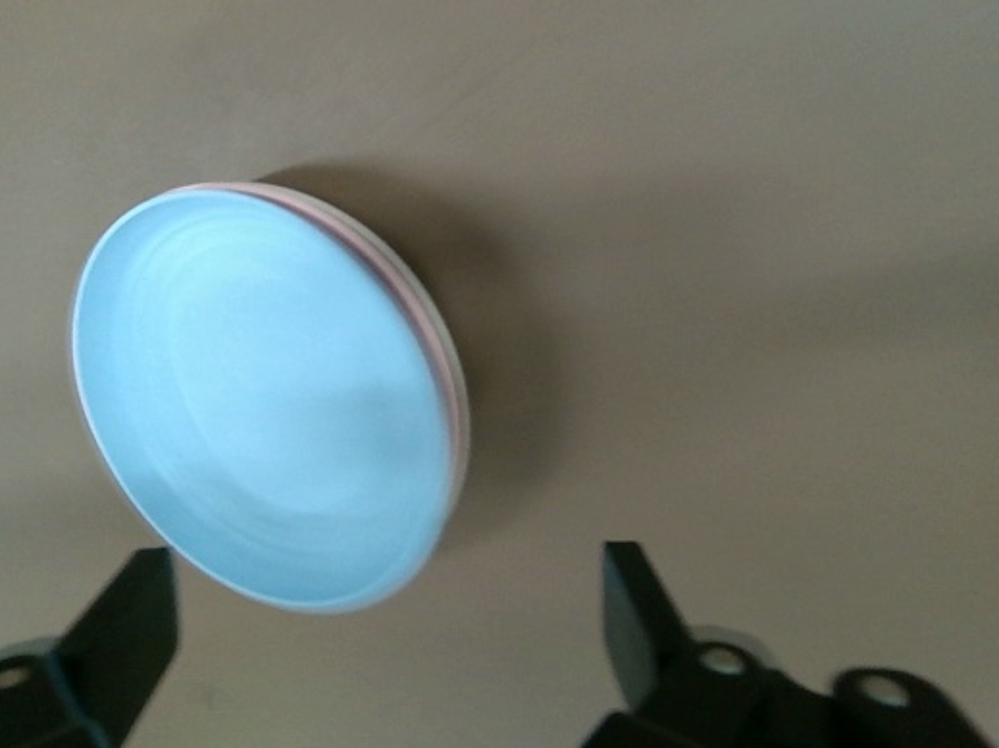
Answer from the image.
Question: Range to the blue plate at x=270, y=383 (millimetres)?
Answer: 330 mm

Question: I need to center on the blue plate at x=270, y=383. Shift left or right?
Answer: left

